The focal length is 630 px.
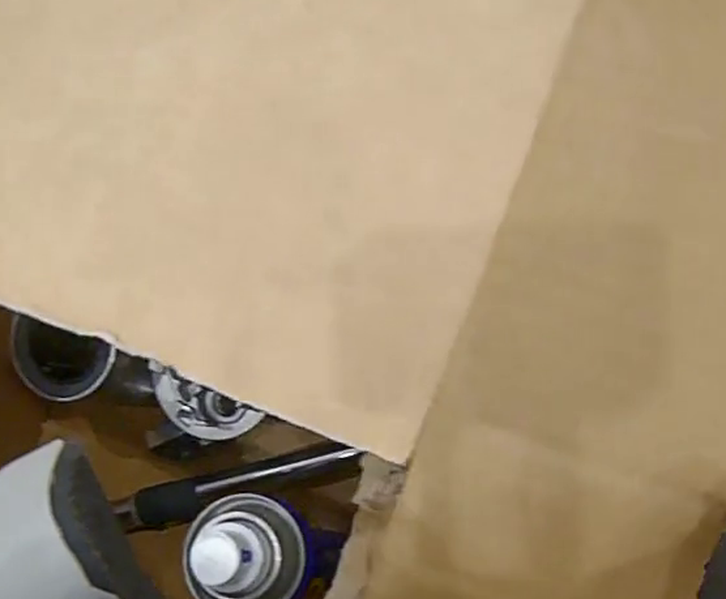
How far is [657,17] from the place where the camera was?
14.8 cm

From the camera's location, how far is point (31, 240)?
0.178m

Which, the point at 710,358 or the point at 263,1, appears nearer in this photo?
the point at 710,358

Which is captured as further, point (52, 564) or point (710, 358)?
point (710, 358)

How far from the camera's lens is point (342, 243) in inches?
6.02

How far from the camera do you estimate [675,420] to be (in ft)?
0.406

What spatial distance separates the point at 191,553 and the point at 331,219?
11.8cm

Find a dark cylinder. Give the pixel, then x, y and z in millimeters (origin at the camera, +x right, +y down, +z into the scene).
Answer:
(64, 367), at (-124, 28, 269)

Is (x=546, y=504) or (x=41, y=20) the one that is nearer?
(x=546, y=504)

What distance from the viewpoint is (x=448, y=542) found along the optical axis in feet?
0.418

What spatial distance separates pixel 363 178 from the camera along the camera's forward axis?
0.510ft

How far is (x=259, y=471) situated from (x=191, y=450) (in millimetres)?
39

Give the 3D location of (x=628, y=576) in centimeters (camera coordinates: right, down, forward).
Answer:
(5.6, 5.6, 11.8)

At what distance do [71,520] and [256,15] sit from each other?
131 mm

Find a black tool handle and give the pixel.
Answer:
[236, 483]

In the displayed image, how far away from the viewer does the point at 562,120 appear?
0.147 meters

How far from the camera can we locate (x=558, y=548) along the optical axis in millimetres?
122

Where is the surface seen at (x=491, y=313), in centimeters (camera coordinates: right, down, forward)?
(2.8, 0.3, 13.9)

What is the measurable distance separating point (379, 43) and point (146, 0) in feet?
0.213
